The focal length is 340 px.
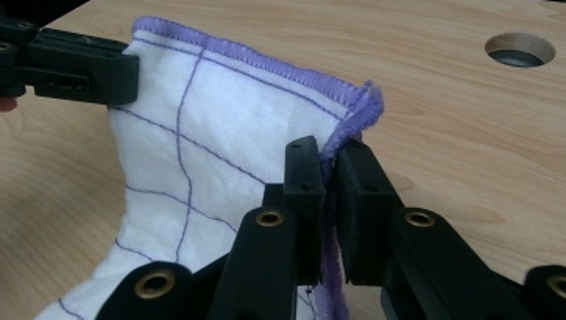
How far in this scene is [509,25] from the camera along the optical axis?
29.1 cm

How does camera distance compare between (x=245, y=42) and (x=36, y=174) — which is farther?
(x=245, y=42)

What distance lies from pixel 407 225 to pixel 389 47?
26.9 centimetres

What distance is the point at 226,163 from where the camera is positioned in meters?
0.13

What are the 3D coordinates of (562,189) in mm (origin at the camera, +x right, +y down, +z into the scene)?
(159, 17, 188)

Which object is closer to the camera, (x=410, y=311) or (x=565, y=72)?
(x=410, y=311)

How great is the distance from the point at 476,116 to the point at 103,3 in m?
0.51

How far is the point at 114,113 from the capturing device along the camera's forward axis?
16.6 cm

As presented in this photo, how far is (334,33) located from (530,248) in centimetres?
24.8

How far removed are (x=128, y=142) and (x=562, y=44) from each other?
0.33 meters

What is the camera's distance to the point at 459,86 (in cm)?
25.5

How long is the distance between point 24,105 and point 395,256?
407mm

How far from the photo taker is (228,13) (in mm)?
401

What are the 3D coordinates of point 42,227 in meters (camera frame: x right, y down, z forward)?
(-0.168, 0.047, 0.241)

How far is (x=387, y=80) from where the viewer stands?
274mm

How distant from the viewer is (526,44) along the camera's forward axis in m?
0.28

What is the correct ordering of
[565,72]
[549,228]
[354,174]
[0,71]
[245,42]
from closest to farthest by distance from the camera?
[354,174]
[0,71]
[549,228]
[565,72]
[245,42]

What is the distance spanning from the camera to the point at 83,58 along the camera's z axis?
0.461ft

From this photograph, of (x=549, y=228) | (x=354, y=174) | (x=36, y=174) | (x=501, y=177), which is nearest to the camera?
(x=354, y=174)

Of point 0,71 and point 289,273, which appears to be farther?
point 0,71

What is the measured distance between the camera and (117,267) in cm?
20.4

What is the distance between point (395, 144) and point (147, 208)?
163 millimetres

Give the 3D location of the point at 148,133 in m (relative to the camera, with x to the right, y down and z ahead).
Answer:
(-0.063, -0.013, 0.162)
